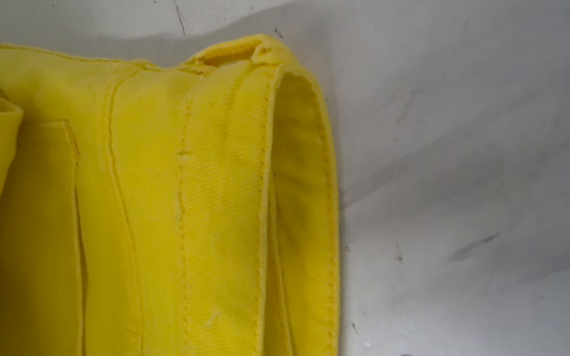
Depth reading at the point at column 354, row 285 in cm?
Approximately 14.6 cm.

Give me the depth of the point at column 477, row 64. (in cm)
Approximately 12.3 cm.

depth of the point at column 459, row 45
(in cm)
Approximately 12.5 cm.

Depth of the point at column 403, row 134 from the viewer in cm?
Approximately 13.4 cm.

So how far away from us is the point at column 99, row 254 in this picture in cm?
Approximately 16.9 cm.

